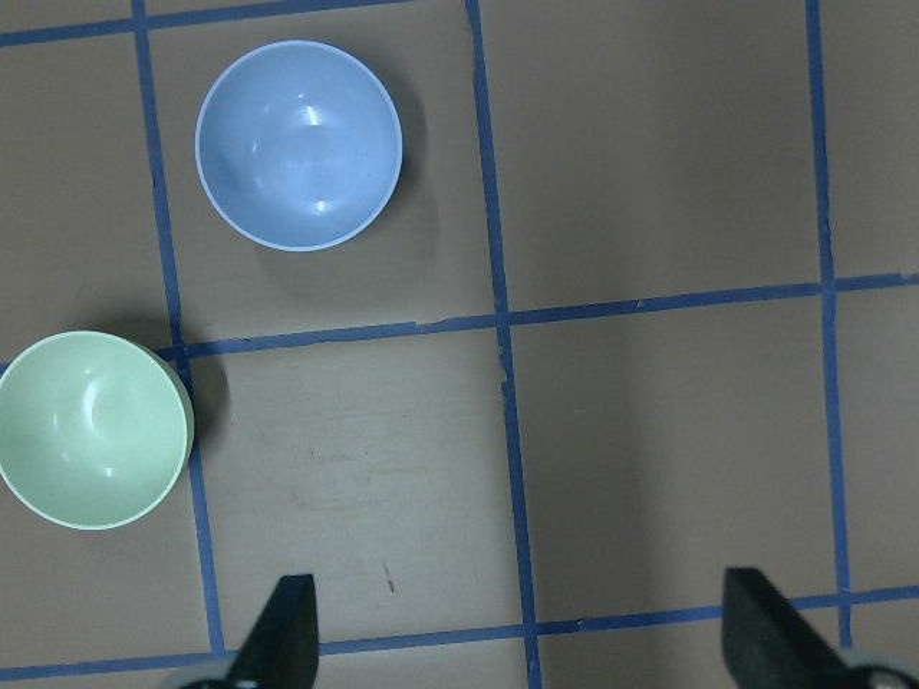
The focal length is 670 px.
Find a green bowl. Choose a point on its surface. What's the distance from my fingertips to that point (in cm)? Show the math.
Where the fingertips would meet: at (515, 585), depth: about 16.0 cm
Green bowl: at (95, 431), depth: about 49.5 cm
Forward = object depth - fingertip depth = 49.5 - 16.0 = 33.5 cm
Right of the fingertips: about -28.6 cm
Down from the fingertips: about 0.5 cm
Total distance = sqrt(forward^2 + right^2 + down^2) = sqrt(33.5^2 + (-28.6)^2 + 0.5^2) = 44.1 cm
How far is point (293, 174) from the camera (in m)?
0.481
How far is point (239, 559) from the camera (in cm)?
51.1
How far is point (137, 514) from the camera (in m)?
0.452
